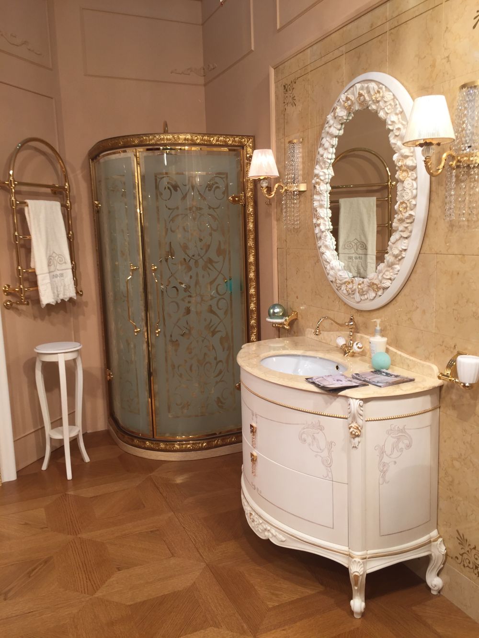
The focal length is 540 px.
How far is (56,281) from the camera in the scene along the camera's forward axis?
3426 mm

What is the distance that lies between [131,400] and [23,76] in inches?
83.0

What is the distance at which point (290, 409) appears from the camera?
6.69ft

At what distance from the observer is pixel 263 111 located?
306 centimetres

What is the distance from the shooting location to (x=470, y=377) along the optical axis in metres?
1.77

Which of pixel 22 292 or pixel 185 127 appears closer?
pixel 22 292

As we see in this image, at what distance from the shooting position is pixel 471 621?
1931 mm

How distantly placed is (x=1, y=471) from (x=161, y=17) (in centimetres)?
315

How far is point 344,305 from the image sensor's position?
2.51m

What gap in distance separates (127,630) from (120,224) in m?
2.22

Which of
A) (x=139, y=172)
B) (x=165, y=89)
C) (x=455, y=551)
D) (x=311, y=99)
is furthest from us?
(x=165, y=89)

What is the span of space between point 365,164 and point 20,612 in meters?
2.22

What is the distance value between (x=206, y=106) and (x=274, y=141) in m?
1.23

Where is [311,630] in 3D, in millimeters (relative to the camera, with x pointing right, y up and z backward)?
(253, -1102, -1921)

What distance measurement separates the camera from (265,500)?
2234 millimetres

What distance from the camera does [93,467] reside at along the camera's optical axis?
3.33m

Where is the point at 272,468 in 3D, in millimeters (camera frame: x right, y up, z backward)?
(133, -595, -2166)

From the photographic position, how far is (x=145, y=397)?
3434 millimetres

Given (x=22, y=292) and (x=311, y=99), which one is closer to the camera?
(x=311, y=99)

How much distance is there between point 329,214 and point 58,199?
197cm

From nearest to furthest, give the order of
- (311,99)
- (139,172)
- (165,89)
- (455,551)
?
(455,551), (311,99), (139,172), (165,89)

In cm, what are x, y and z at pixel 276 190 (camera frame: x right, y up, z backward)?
(20, 69, -290)
